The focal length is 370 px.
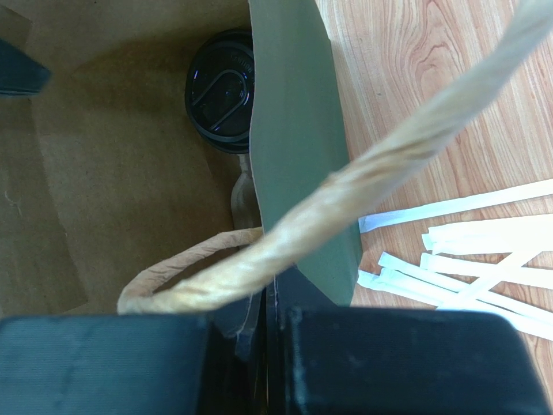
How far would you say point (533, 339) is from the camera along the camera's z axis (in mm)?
331

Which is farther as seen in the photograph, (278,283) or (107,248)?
(107,248)

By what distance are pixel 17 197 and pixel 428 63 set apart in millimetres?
329

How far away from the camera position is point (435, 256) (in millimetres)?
342

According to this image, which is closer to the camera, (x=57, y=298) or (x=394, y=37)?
(x=57, y=298)

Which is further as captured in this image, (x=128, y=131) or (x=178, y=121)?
(x=178, y=121)

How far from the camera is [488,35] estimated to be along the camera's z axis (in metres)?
0.320

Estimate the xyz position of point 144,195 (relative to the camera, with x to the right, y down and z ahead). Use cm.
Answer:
(-9.0, -0.8, 24.9)

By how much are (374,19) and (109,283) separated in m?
0.314

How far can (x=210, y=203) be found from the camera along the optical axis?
318 millimetres

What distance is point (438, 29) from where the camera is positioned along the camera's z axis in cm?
32.9

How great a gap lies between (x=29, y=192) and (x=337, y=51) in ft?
0.937

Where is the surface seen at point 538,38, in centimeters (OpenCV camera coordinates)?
(21.5, -13.9, 30.8)

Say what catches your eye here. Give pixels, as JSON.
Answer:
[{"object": "twine handle", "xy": [386, 155]}]

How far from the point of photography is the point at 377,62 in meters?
0.344

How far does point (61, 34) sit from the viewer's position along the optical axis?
0.644 ft

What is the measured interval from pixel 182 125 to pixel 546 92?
0.996 feet

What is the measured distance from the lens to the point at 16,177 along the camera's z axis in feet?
0.576
